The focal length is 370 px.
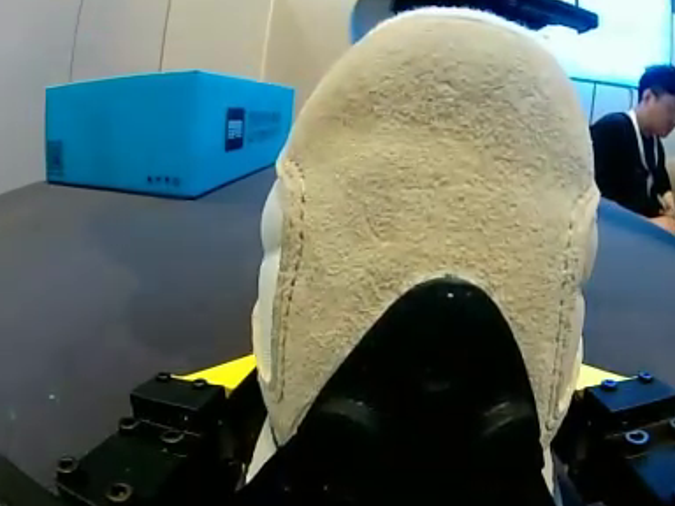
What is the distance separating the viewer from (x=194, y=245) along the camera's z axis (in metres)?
0.275

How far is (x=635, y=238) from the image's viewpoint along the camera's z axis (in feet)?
1.150

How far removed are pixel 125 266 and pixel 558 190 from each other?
255 millimetres

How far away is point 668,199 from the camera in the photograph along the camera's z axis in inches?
41.61

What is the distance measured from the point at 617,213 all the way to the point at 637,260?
0.828 feet

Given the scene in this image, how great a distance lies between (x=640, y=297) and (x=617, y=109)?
201.7 centimetres

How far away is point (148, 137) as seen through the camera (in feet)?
1.236

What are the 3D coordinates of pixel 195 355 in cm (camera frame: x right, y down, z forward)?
(-6.5, 4.6, 15.5)

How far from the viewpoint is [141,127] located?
374mm

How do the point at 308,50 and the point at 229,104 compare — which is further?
the point at 308,50

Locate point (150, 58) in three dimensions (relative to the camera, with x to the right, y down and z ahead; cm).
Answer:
(-132.7, -123.0, 202.7)

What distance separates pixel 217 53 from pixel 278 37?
0.486 m

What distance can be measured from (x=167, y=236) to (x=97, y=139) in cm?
23.8

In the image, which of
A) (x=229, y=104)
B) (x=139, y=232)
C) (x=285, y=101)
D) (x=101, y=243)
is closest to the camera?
(x=101, y=243)

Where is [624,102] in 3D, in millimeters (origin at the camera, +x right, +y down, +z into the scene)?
(1532, -803, 1444)

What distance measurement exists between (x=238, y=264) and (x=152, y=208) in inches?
6.99

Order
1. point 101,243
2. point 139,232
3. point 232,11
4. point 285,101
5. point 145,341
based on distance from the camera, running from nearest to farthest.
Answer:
point 145,341 < point 101,243 < point 139,232 < point 285,101 < point 232,11

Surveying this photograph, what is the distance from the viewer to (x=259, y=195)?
42.8cm

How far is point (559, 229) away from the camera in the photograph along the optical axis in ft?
0.176

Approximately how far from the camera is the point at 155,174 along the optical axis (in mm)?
391

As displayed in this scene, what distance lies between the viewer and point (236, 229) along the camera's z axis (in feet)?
1.028

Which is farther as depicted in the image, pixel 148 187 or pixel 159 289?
pixel 148 187
